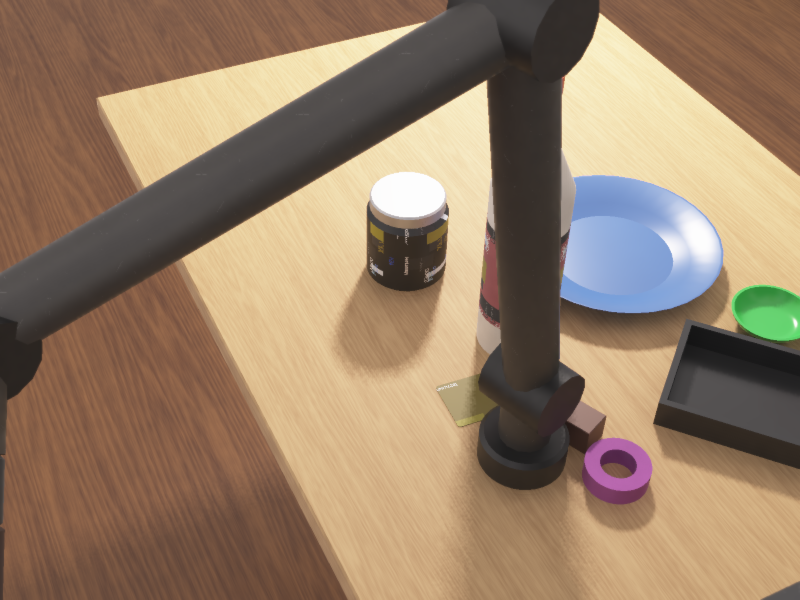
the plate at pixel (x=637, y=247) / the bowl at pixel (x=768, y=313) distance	6.1 in
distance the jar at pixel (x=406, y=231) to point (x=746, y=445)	14.8 in
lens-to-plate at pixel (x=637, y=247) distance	47.6 in
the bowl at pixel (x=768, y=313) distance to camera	44.8 in
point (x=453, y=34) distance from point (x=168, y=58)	98.1 in
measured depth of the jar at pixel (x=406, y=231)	43.3 in
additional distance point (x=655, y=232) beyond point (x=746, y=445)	8.9 in
